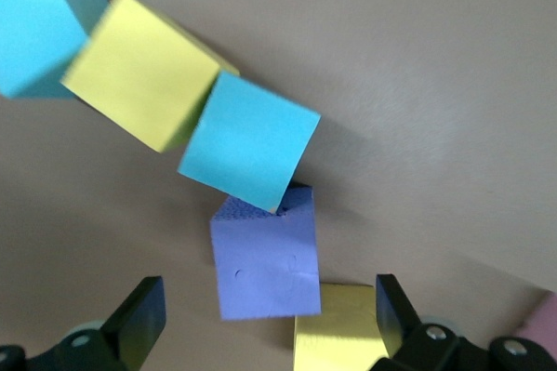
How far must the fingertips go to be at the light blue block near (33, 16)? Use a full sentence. The distance from the fingertips to the light blue block near (33, 16) is 0.182m.
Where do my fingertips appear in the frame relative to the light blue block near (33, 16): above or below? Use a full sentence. The fingertips appear below the light blue block near (33, 16) in the frame.
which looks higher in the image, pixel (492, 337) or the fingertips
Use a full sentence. The fingertips are higher in the image.
